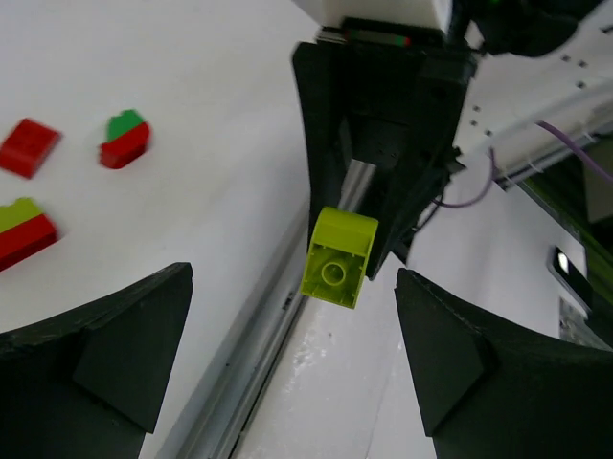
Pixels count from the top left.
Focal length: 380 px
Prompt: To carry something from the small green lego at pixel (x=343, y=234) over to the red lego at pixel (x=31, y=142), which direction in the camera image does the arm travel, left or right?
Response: Left.

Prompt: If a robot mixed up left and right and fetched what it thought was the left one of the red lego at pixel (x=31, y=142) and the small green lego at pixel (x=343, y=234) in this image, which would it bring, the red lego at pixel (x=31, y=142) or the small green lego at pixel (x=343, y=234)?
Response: The small green lego.

